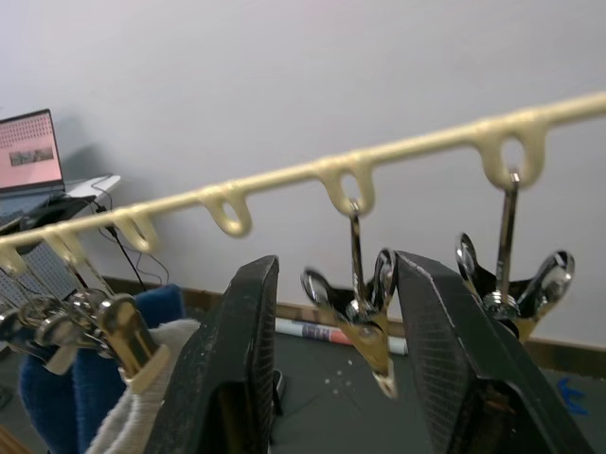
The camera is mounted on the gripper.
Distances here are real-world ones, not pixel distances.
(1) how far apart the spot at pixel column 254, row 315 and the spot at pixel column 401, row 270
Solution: approximately 0.047 m
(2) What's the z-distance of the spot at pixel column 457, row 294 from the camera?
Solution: approximately 0.074 m
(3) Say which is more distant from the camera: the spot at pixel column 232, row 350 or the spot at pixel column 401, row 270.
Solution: the spot at pixel column 401, row 270
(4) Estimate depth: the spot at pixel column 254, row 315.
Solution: approximately 0.071 m
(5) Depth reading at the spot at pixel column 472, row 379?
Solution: approximately 0.059 m
